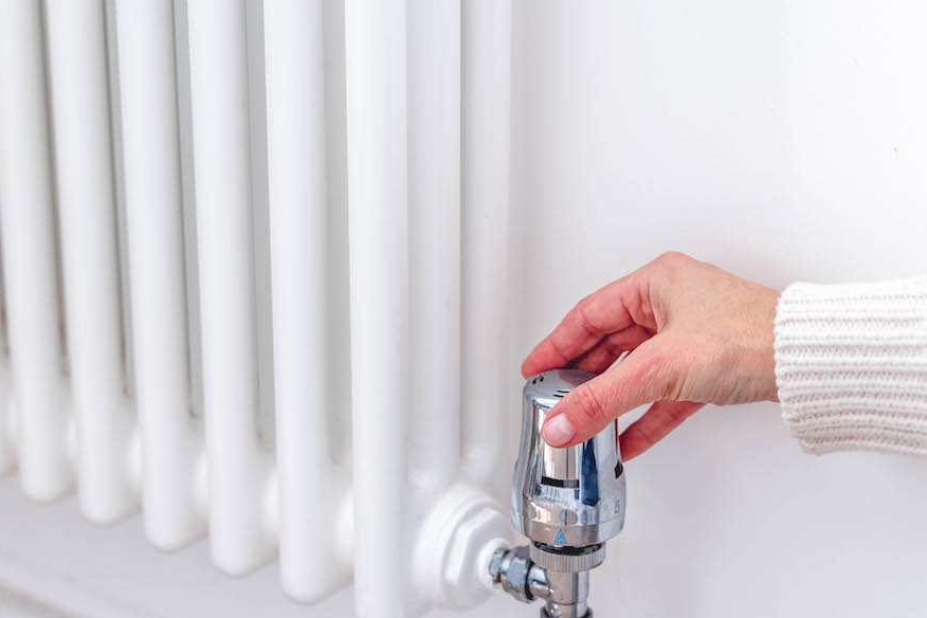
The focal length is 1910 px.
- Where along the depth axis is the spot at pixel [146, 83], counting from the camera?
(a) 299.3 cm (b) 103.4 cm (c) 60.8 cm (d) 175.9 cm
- (b) 103.4 cm
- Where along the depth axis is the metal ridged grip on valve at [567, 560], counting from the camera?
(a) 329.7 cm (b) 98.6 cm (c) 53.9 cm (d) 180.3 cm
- (b) 98.6 cm
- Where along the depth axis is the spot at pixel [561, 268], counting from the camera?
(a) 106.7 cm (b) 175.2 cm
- (a) 106.7 cm
